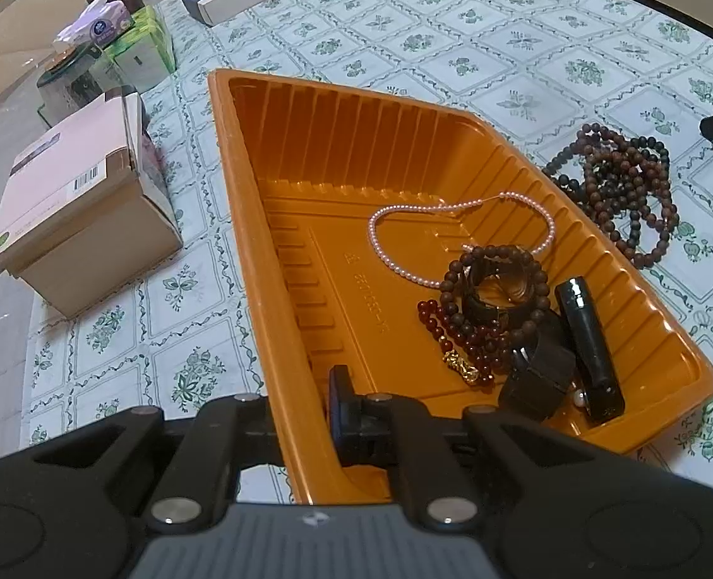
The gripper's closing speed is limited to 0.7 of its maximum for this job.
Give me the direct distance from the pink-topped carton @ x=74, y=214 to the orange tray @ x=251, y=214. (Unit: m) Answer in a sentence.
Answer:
It comes to 0.268 m.
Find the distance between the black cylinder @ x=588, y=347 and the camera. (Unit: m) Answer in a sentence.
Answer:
It's about 0.211 m away.
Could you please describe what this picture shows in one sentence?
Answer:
A black gripper is at the edge of an orange tray holding beaded jewelry and a few dark objects, on a table with a patterned cloth and some boxes nearby.
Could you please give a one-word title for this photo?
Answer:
Jewelry
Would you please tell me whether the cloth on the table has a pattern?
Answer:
Yes, the cloth has a pattern of green plants.
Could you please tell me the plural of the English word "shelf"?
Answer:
Shelves
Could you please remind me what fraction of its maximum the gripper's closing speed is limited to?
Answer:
0.7 of its maximum
